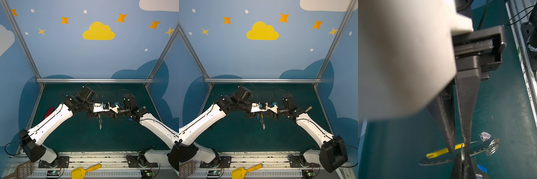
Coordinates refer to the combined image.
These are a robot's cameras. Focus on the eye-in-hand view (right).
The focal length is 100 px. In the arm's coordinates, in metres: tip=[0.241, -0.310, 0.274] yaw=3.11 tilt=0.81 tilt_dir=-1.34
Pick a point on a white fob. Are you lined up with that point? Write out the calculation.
White fob: at (486, 135)
Where the gripper would land if lowered straight down: (482, 136)
Gap right in the image ~ 0.012 m
Gap up in the image ~ 0.004 m
Image right, in the arm's axes = (cos(yaw), sin(yaw)) = (cos(3.11), sin(3.11)) = (-1.000, 0.032)
Image up, in the arm's axes = (-sin(yaw), cos(yaw)) = (-0.032, -1.000)
Move = gap right * image right + gap up * image up = 0.012 * (-1.000, 0.032) + 0.004 * (-0.032, -1.000) = (-0.012, -0.004) m
Goal = tip + move = (0.241, -0.310) + (-0.012, -0.004) = (0.229, -0.314) m
Distance to move = sqrt((-0.012)**2 + (-0.004)**2) = 0.013 m
Lined up (within 0.02 m)? 0.013 < 0.02, so yes
